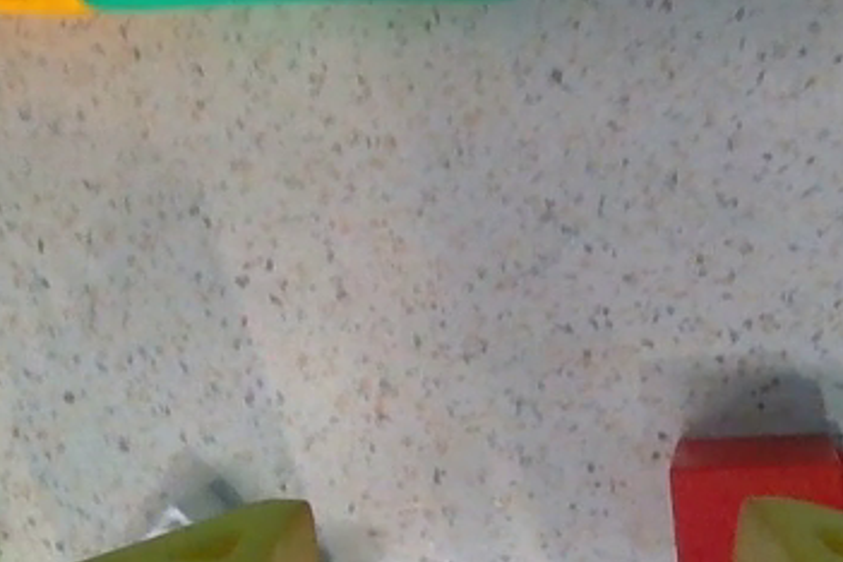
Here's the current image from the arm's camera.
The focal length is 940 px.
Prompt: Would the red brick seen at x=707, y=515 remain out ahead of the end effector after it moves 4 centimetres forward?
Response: Yes.

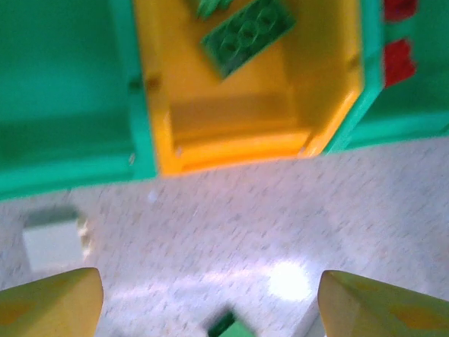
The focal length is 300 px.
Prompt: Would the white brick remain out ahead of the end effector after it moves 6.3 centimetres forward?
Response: Yes.

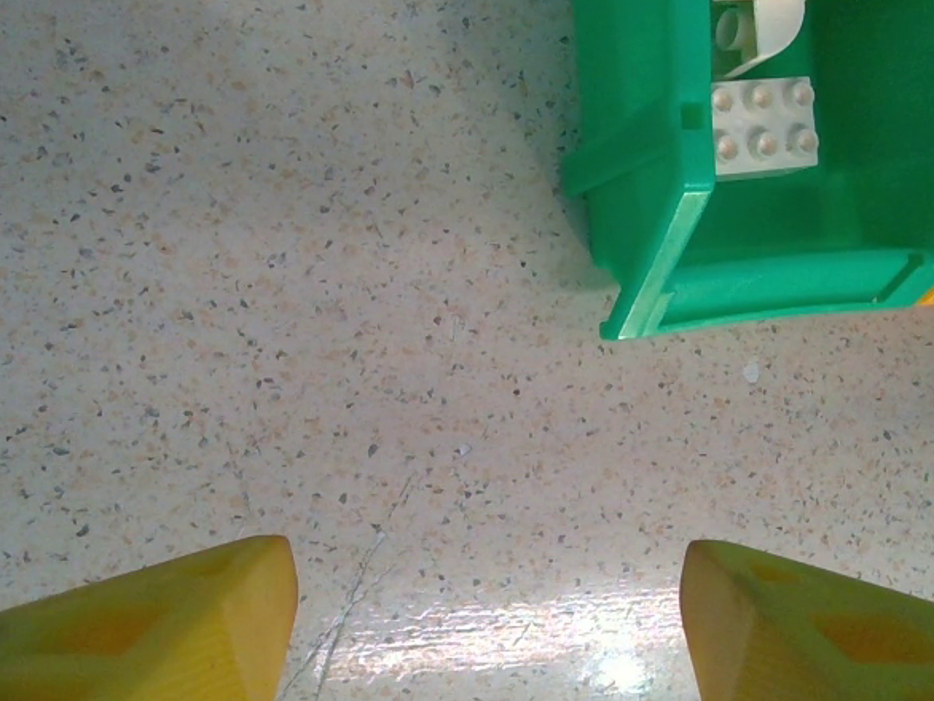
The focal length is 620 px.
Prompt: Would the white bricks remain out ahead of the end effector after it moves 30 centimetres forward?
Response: No.

